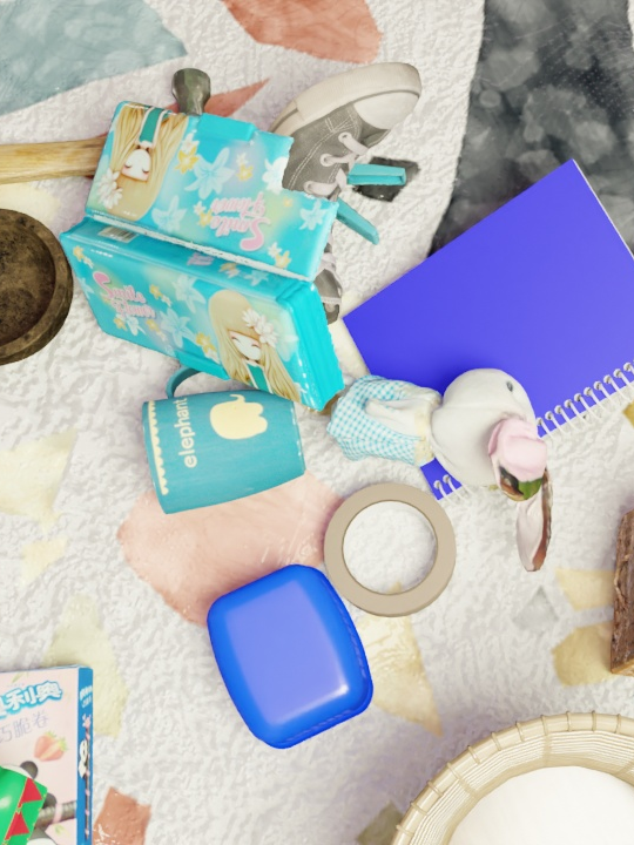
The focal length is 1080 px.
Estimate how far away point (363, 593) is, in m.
0.758
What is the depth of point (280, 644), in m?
0.712
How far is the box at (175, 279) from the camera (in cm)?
73.4
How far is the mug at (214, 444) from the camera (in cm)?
77.6
